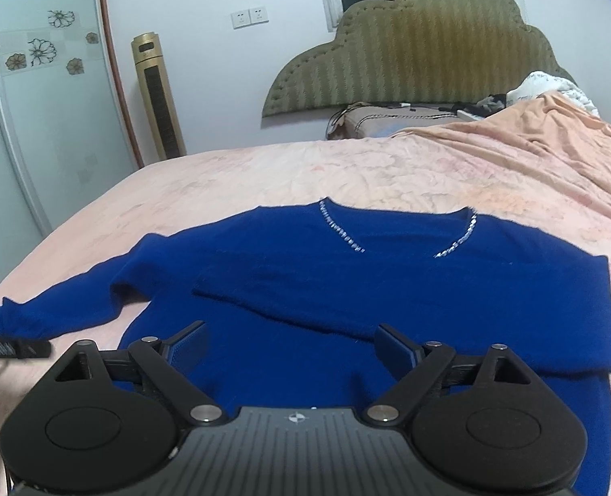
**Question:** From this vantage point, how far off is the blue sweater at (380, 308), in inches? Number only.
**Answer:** 9.0

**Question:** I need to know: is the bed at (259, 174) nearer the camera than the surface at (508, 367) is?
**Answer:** No.

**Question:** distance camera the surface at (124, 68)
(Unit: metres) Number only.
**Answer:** 1.159

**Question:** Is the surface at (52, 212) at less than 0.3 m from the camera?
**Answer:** No.

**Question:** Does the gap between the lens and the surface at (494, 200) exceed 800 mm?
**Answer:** No.

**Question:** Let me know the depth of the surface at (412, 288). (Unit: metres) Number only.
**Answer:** 0.242

